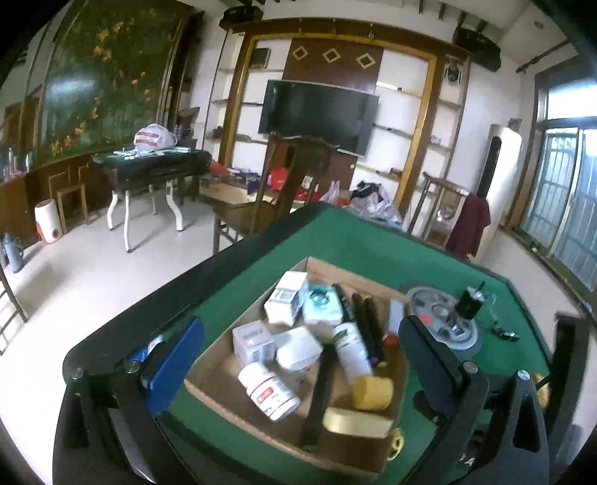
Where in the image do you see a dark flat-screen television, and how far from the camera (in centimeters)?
(319,115), 198.0 centimeters

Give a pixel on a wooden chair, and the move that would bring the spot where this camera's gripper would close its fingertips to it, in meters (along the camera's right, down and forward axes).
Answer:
[453, 219], offset (0.948, -0.244, 1.041)

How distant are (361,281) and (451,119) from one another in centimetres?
225.4

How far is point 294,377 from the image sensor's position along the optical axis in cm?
22.3

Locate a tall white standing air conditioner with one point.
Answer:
[500, 175]

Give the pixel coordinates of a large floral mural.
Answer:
(108, 71)

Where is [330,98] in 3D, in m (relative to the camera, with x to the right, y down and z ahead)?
(0.306, -1.506, 1.857)

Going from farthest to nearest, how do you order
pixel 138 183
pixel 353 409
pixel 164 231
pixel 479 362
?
1. pixel 164 231
2. pixel 138 183
3. pixel 479 362
4. pixel 353 409

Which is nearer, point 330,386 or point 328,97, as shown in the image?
point 330,386

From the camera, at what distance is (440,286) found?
47.7 centimetres

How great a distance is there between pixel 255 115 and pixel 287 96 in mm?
500

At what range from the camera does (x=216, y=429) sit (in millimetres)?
153

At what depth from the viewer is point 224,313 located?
287 mm

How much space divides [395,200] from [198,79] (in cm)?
303.1

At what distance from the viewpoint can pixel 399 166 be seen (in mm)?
2001

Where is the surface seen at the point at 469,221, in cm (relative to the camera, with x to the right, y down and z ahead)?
(100.1, -18.7, 107.2)

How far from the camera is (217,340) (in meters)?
0.21

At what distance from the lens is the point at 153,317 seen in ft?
0.79

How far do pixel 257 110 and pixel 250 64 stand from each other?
26.85 inches

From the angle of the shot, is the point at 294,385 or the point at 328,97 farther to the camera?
the point at 328,97

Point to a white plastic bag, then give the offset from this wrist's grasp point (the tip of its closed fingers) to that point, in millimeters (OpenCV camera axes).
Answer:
(155, 137), offset (-1053, -877, 1146)

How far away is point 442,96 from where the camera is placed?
151.0cm
